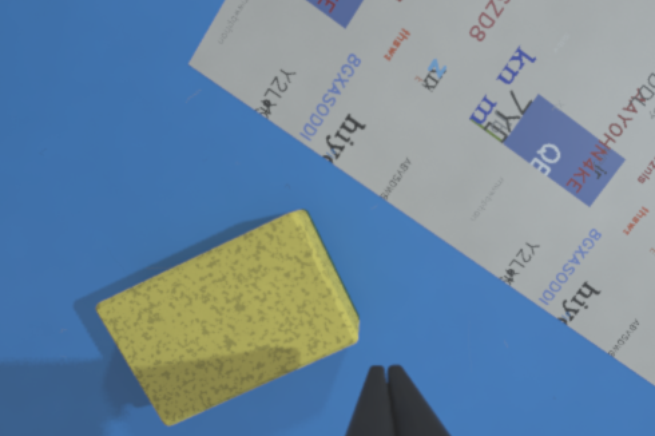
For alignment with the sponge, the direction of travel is left.
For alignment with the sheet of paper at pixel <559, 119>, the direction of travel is right.
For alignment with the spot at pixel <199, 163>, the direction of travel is left.
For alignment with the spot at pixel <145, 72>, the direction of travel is left.
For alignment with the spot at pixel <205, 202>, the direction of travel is left.
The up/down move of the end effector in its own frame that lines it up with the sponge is 11 millimetres up.
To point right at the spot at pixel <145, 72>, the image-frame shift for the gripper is up.
